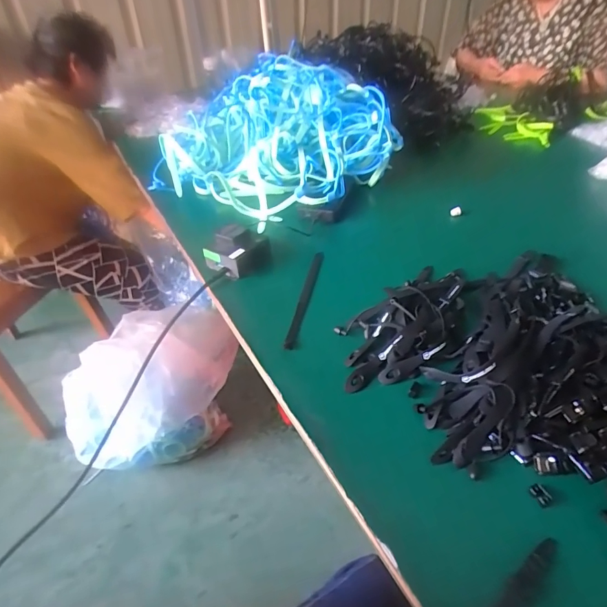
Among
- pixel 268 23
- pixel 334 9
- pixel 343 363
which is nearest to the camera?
pixel 343 363

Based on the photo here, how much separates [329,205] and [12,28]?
207.8 centimetres

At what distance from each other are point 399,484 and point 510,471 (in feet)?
0.313

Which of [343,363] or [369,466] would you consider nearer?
[369,466]

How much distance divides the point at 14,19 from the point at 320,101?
1.842 metres

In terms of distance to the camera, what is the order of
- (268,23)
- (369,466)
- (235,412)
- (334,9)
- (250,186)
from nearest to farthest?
(369,466)
(250,186)
(235,412)
(268,23)
(334,9)

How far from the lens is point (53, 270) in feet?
3.836

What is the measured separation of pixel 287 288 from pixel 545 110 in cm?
93.7

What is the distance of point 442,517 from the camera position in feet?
1.133

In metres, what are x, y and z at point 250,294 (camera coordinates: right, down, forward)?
(-0.075, -0.013, 0.577)

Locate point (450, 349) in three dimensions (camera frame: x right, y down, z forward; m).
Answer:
(0.162, 0.051, 0.452)

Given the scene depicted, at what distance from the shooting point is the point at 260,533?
3.385 ft

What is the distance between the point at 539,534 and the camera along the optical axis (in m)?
0.322

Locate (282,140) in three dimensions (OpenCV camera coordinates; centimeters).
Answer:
(-4.0, -31.1, 78.4)

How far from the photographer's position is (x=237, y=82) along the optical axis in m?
0.955

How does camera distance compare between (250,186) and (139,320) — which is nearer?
(250,186)

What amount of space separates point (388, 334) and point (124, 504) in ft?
3.156

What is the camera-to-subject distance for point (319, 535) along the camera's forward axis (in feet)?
3.340

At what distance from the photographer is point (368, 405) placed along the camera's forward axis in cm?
41.9

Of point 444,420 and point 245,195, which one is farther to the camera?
point 245,195

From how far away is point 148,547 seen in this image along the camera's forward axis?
3.304ft

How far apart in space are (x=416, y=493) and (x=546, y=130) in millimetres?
1008

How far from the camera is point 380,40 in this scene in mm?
1315
